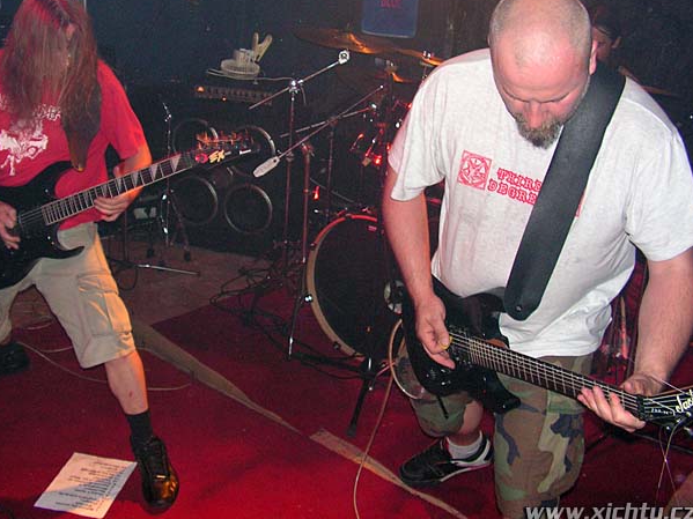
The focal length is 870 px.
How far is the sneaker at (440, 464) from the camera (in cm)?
278.5
